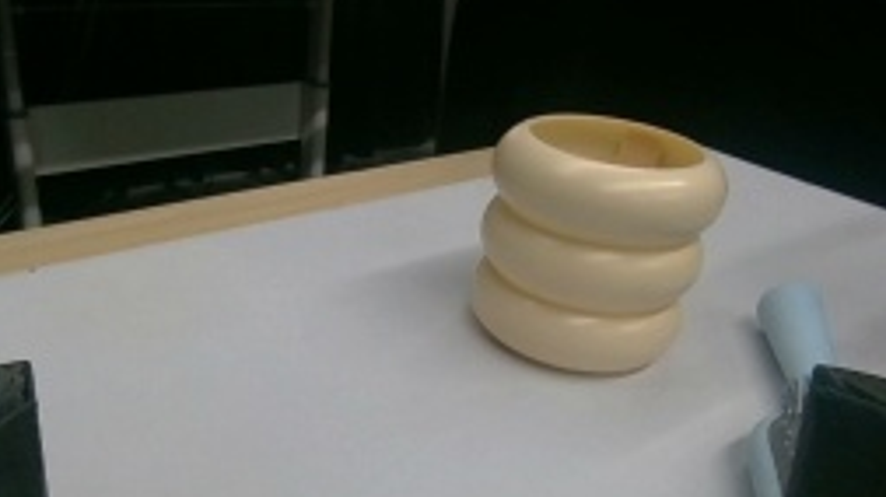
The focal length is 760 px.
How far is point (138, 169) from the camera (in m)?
2.06
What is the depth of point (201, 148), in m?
1.84
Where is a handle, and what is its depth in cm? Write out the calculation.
Location: (793, 313)
Opposite edges: (773, 342), (826, 315)
Size in pixels = √((826 - 773)² + (342 - 315)²) = 59 px
Actual size ≈ 3.0 cm
Depth = focal length · actual size / size in pixels = 760 · 3.0 / 59 = 38.6 cm
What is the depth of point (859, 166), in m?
1.25
